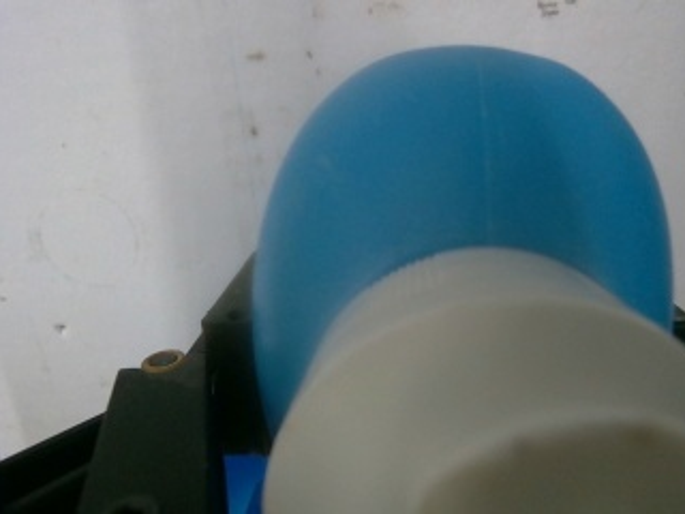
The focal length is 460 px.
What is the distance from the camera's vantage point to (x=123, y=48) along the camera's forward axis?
8.27 inches

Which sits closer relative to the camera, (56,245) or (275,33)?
(275,33)

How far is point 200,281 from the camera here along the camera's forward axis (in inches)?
9.38

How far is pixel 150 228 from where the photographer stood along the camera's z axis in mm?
233

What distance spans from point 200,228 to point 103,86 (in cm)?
7.5

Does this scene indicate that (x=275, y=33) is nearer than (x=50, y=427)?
Yes

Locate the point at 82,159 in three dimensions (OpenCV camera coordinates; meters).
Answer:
(-0.122, -0.046, 0.227)

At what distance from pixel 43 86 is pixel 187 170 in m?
0.073

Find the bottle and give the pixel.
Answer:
(463, 247)

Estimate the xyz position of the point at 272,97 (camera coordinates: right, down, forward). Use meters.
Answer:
(-0.030, -0.071, 0.208)

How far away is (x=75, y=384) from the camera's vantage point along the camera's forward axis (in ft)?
0.870

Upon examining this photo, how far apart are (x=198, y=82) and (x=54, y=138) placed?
0.075m

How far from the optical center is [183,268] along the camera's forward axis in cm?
23.7

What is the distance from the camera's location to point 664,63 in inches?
7.28

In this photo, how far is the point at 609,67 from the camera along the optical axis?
0.188 meters

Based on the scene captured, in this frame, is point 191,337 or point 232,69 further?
point 191,337

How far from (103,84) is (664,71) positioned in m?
0.246

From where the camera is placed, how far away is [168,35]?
206 mm
